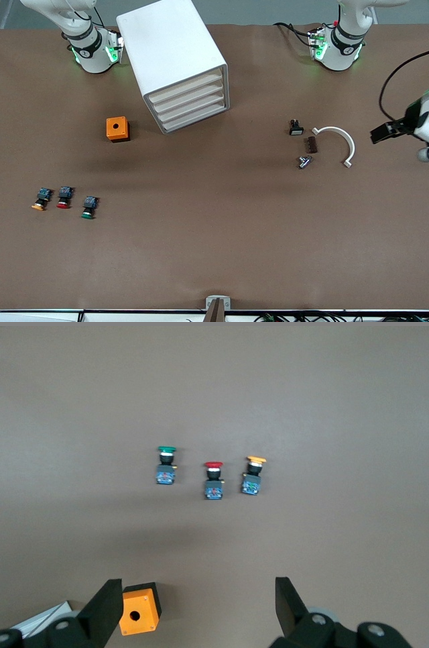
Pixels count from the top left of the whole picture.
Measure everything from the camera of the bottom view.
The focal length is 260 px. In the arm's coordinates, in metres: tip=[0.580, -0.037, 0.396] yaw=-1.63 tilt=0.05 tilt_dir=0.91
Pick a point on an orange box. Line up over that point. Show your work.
Orange box: at (139, 608)
Going straight down, the gripper lands at: (217, 500)
Error right in the picture: about -0.160 m
Error up in the picture: about -0.218 m
Picture right, in the arm's axes = (cos(yaw), sin(yaw)) = (cos(-1.63), sin(-1.63)) = (-0.059, -0.998)
Picture up, in the arm's axes = (-sin(yaw), cos(yaw)) = (0.998, -0.059)
Move = error right * picture right + error up * picture up = -0.160 * (-0.059, -0.998) + (-0.218) * (0.998, -0.059) = (-0.208, 0.173) m
Target = tip + move = (0.580, -0.037) + (-0.208, 0.173) = (0.372, 0.136) m
Length of the move = sqrt((-0.208)^2 + 0.173^2) = 0.271 m
Lined up to begin with (within 0.02 m)? 0.271 >= 0.02, so no
